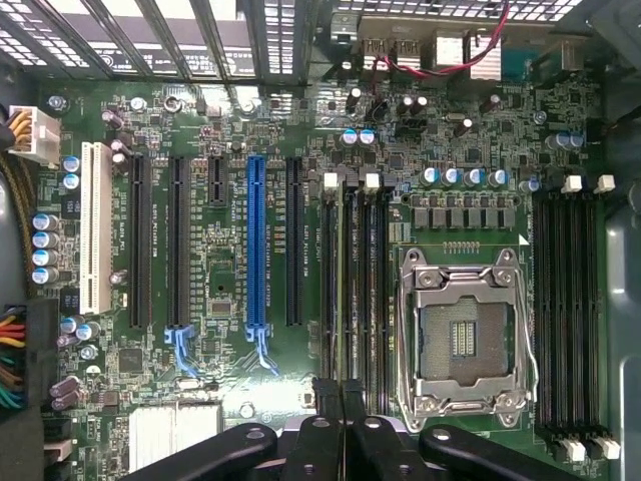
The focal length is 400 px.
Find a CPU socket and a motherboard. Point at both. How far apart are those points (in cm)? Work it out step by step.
CPU socket: at (464, 346), depth ≈ 22.6 cm
Motherboard: at (261, 243), depth ≈ 21.7 cm
Offset in the image plane ≈ 12.9 cm
Depth offset = 22.6 - 21.7 = 0.9 cm
Distance = √(offset in the image plane² + depth offset²) = √(12.9² + 0.9²) = 12.9 cm
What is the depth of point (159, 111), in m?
0.217
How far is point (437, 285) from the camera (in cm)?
22.4
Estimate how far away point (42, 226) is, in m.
0.202
